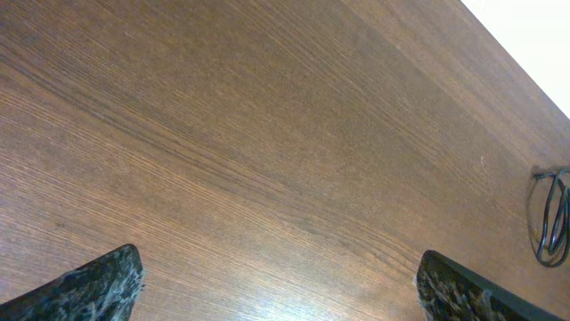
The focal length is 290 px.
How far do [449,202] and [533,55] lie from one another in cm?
29.5

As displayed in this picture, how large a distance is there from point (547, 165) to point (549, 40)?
0.771 feet

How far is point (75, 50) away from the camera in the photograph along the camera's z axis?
0.833ft

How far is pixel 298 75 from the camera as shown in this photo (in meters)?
0.340

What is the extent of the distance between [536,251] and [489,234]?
0.469 feet

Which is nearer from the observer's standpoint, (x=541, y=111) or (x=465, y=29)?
(x=465, y=29)

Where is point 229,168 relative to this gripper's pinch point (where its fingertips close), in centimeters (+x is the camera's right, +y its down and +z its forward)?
(-5.9, -2.6, 21.3)

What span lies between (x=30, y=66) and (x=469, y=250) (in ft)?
1.957

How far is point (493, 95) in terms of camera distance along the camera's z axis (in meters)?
0.481

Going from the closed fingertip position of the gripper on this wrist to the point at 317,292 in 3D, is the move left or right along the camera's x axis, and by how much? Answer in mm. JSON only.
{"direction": "right", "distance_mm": 39}

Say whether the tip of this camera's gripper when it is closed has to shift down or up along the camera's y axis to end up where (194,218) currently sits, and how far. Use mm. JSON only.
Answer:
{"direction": "down", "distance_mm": 24}

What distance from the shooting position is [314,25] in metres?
0.349

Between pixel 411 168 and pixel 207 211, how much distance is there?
284 millimetres

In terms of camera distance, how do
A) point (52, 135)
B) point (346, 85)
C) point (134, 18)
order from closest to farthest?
point (52, 135), point (134, 18), point (346, 85)

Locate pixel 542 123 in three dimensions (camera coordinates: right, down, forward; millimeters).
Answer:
(484, -71, 538)

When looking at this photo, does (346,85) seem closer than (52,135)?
No

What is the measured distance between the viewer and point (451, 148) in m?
0.441

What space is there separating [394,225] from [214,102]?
287 mm

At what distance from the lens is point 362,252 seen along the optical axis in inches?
14.78

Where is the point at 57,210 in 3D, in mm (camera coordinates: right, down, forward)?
(-198, 43, 249)

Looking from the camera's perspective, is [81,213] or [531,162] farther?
[531,162]

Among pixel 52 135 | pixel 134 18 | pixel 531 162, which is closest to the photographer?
pixel 52 135

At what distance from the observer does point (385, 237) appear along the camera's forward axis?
0.390 meters

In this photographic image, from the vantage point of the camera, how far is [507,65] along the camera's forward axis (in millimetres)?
496

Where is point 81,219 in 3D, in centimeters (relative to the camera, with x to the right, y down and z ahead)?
(-18.2, 5.2, 25.6)

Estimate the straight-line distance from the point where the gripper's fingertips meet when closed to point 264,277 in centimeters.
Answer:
24.9

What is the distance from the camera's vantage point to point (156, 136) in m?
0.280
